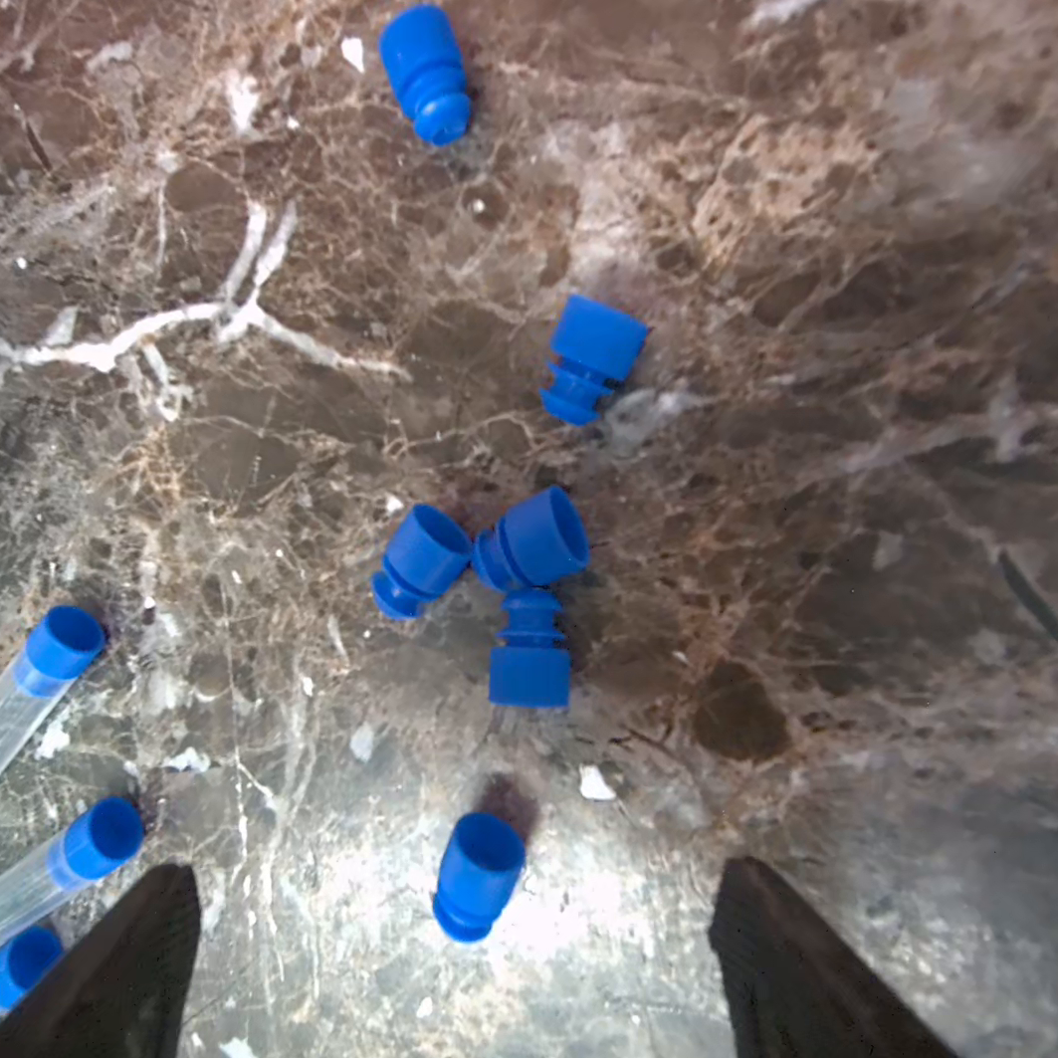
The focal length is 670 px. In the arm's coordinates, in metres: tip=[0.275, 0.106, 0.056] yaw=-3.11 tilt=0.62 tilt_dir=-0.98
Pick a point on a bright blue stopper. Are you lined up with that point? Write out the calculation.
Bright blue stopper: at (485, 856)
Spot straight below the gripper: (527, 792)
Offset right in the picture ≈ -0.005 m
Offset up in the picture ≈ -0.009 m
Picture right, in the arm's axes = (cos(yaw), sin(yaw)) = (cos(-3.11), sin(-3.11)) = (-1.000, -0.032)
Picture up, in the arm's axes = (-sin(yaw), cos(yaw)) = (0.032, -1.000)
Move = offset right × picture right + offset up × picture up = -0.005 × (-1.000, -0.032) + (-0.009) × (0.032, -1.000) = (0.005, 0.009) m
Target = tip + move = (0.275, 0.106) + (0.005, 0.009) = (0.280, 0.115) m
Distance to move = √(0.005² + 0.009²) = 0.010 m
Lined up (within 0.02 m)? 0.010 < 0.02, so yes
